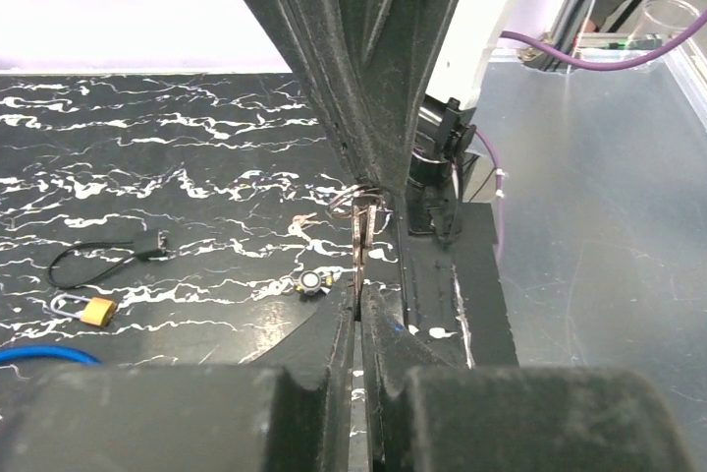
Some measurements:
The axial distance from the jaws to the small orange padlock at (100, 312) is 15.7 centimetres.
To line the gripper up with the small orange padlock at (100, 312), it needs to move 29.2 centimetres to the left.
